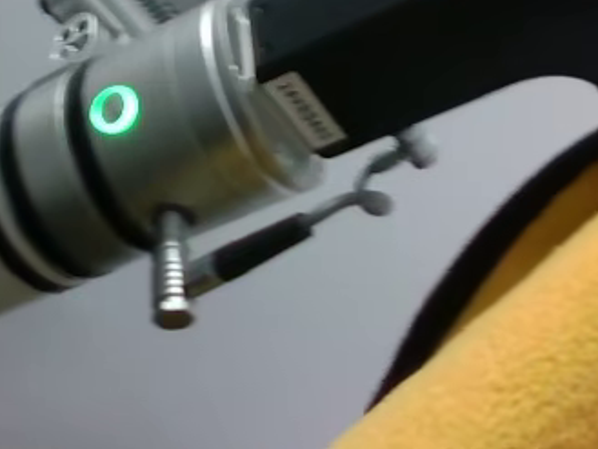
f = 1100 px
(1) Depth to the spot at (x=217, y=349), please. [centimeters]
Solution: 63.7
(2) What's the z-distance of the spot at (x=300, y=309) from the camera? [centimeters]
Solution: 65.0
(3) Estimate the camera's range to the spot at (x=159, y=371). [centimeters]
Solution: 62.7
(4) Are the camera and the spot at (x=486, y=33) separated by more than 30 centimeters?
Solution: No.
